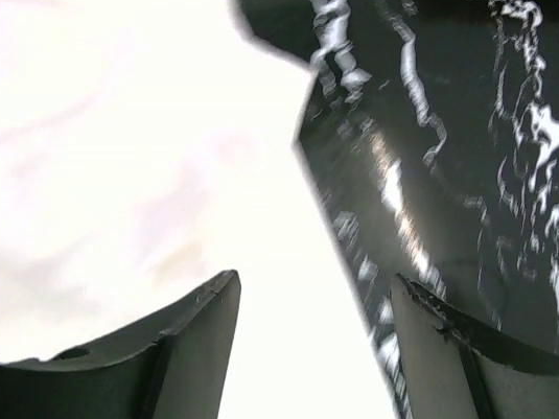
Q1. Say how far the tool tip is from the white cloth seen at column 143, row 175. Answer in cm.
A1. 11.6 cm

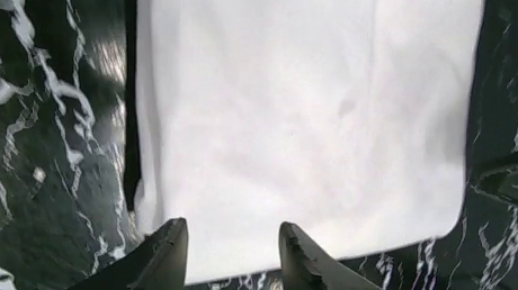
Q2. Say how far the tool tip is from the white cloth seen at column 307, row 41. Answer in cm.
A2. 15.7 cm

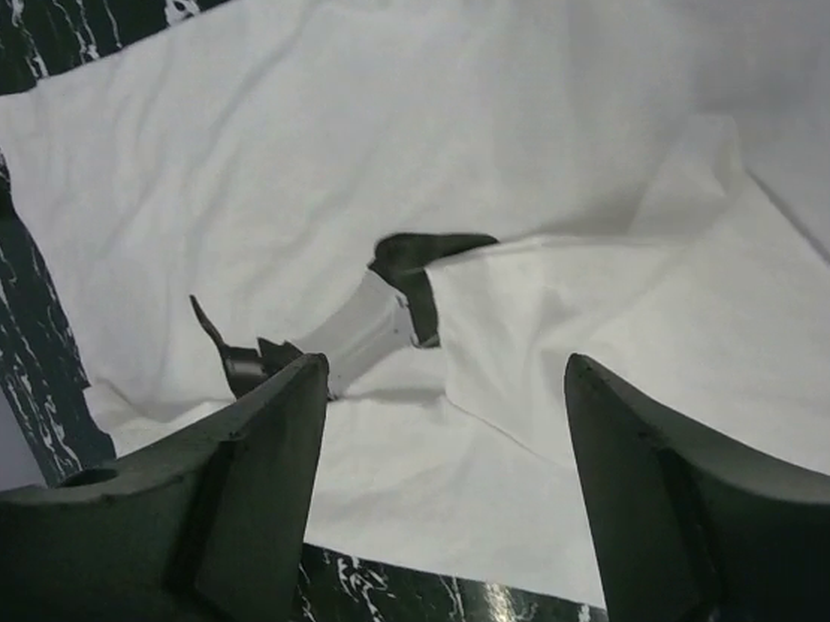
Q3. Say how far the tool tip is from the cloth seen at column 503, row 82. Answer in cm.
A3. 14.0 cm

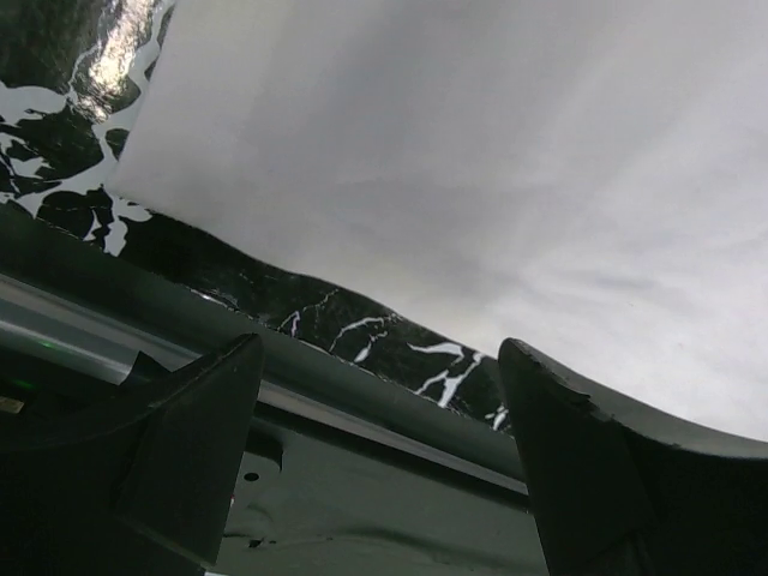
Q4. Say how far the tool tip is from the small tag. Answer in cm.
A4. 11.8 cm

